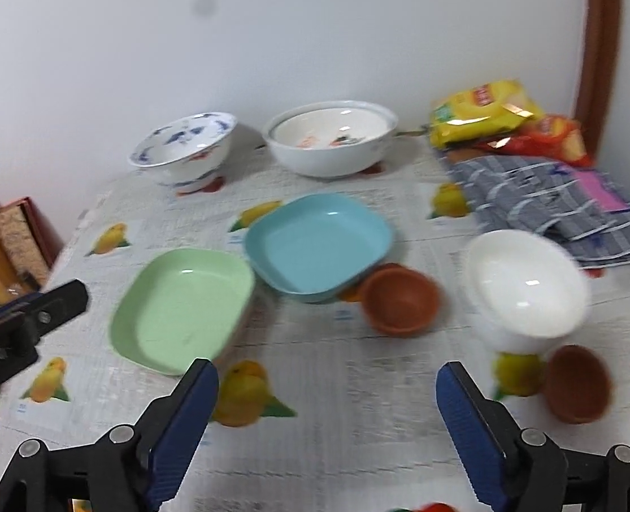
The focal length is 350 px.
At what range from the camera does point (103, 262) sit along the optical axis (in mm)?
430

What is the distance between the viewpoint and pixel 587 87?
47.7 centimetres

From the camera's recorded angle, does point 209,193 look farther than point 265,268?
Yes

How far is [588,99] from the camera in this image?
19.31 inches

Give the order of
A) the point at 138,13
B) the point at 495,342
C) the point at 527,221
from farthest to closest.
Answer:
the point at 138,13
the point at 527,221
the point at 495,342

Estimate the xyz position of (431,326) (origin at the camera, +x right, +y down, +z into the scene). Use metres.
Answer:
(0.106, 0.064, 0.302)

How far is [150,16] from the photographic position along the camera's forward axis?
439 millimetres

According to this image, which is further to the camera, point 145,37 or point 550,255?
point 145,37

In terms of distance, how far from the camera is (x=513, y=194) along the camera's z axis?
1.101 ft

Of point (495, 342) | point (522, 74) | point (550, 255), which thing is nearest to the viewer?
point (495, 342)

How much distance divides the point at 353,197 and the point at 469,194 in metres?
0.15

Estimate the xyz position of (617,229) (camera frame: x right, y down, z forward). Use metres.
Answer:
(0.384, -0.041, 0.319)

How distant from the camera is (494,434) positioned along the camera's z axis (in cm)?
7.1

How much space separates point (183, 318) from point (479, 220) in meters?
0.36

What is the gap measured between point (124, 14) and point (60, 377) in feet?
1.86

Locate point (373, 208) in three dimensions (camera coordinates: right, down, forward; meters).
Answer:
(0.073, -0.060, 0.434)

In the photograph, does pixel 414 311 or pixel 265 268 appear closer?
pixel 414 311

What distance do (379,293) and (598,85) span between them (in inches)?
25.35

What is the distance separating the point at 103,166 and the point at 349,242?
571 millimetres

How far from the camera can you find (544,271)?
0.28 metres

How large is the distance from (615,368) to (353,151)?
0.39m

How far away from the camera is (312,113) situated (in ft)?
1.84

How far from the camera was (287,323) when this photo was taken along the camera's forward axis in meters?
0.33
